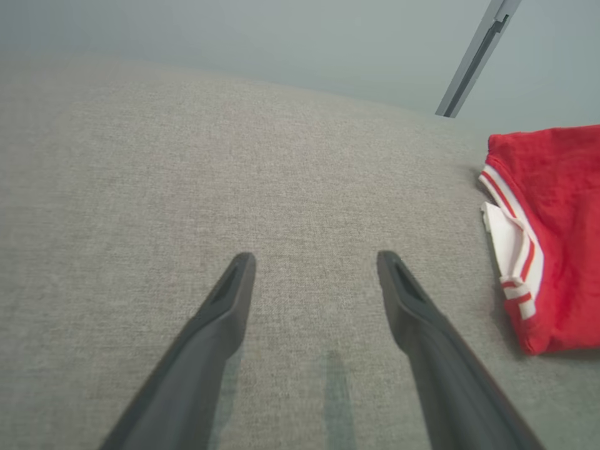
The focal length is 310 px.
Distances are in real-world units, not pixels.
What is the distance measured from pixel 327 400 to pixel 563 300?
15.0cm

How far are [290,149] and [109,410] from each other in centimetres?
19.2

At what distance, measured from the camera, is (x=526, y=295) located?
0.158m

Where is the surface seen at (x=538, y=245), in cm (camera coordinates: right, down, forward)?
(16.1, 1.4, 19.4)

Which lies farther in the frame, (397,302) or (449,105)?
(449,105)

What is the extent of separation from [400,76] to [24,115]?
2.134ft

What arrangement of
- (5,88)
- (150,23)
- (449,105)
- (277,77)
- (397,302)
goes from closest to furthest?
1. (397,302)
2. (5,88)
3. (150,23)
4. (277,77)
5. (449,105)

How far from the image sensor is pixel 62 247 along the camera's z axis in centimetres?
14.9

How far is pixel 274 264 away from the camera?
166 mm

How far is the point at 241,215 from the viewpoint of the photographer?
0.184 m

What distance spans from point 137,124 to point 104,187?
0.237 ft

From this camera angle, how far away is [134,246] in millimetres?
157

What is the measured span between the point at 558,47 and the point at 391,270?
909 mm

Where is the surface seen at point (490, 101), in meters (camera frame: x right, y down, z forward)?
(0.480, -0.313, 0.728)

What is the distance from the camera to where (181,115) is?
25.0 centimetres

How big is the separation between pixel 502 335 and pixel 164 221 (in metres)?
0.200

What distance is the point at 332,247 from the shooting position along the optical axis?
0.181 metres

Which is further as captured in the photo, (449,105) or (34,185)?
(449,105)

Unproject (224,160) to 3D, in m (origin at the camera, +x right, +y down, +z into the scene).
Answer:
(-0.053, -0.045, 0.216)

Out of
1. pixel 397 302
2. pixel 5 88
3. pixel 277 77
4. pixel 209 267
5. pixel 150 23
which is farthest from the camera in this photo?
pixel 277 77

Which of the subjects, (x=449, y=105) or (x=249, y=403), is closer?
(x=249, y=403)

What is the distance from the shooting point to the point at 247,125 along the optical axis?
258 millimetres

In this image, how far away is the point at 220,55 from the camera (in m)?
0.574
